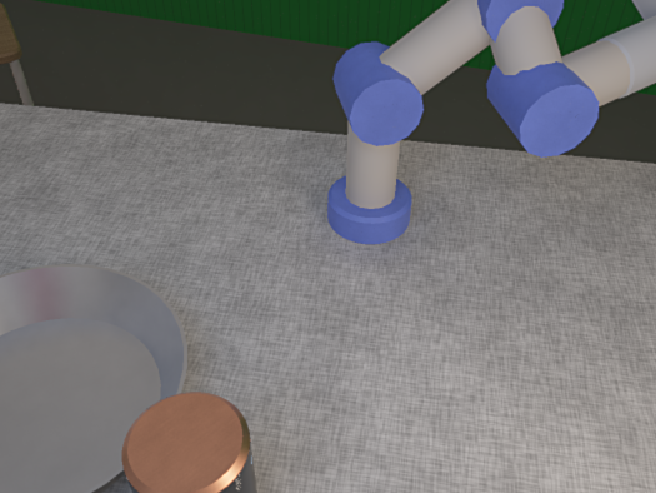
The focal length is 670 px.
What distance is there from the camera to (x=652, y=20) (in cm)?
56.6

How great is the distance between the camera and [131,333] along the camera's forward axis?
0.581m

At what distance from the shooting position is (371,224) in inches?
25.76

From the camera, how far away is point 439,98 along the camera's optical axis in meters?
2.693

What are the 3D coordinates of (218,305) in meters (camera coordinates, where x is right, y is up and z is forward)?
(-0.102, -0.055, 0.612)

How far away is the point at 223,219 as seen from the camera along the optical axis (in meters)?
0.704

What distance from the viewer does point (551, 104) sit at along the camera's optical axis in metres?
0.517

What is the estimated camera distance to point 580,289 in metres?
0.632

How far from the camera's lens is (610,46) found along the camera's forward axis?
1.805ft

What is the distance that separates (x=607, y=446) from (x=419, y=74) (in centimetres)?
33.6

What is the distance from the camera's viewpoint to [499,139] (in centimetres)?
247.3

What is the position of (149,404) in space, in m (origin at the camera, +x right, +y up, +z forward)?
(-0.142, -0.126, 0.527)

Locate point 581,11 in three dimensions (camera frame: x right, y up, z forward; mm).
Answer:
(985, 910, 2609)
